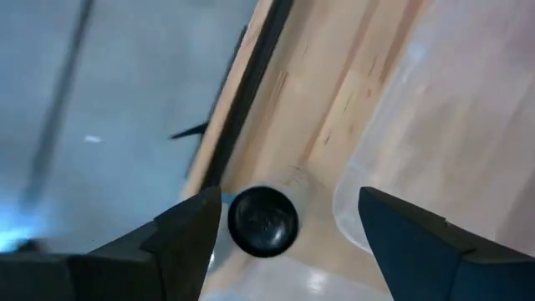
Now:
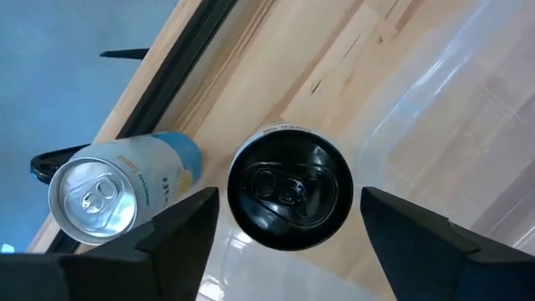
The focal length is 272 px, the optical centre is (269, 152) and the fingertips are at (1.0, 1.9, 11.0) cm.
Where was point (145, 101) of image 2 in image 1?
[210, 171]
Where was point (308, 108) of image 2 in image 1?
[325, 154]
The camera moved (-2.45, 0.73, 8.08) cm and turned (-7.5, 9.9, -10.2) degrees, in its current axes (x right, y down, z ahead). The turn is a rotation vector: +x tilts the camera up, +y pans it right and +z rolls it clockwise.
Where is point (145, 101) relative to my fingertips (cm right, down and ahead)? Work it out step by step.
Match in image 1: (210, 171)
Lens distortion: small
With the camera's turn undone = (210, 171) rotated by (7.5, -9.9, 10.2) degrees = (159, 120)
Shift in y = 120 - 101 = 19 px
Pixels from centre = 120 - 152 = -32 px
Depth = (focal length * move down - pixels from centre * move ahead) / shift = (272 * 0.73 - (-32) * 8.08) / 19 = (198.56 - (-258.56)) / 19 = 457.12 / 19 = 24.1 cm
Right of the camera = (x - centre x) * depth / focal length = (145 - 269) * 24.1 / 272 = -11.0 cm
Down from the camera = (y - centre y) * depth / focal length = (101 - 152) * 24.1 / 272 = -4.5 cm
Offset = (right, down, depth) - fingertips = (-11.0, -4.5, 24.1) - (1.0, 1.9, 11.0) = (-12.0, -6.4, 13.1) cm
If I closed now, would that point be between the fingertips? no
